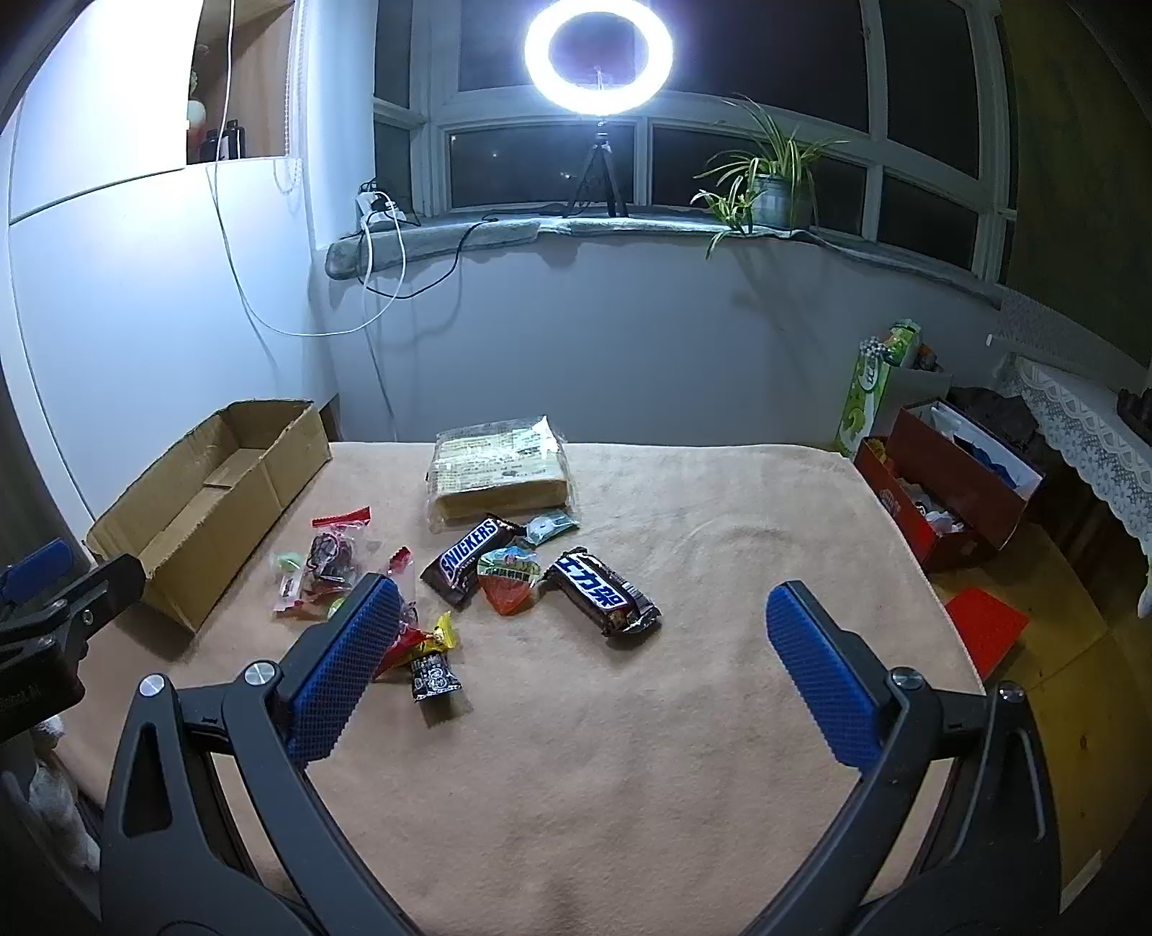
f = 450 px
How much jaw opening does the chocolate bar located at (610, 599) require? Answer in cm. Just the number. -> 3.1
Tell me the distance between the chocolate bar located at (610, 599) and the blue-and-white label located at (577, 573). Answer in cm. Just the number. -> 2.9
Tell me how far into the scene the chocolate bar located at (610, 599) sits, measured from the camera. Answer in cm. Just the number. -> 26.0
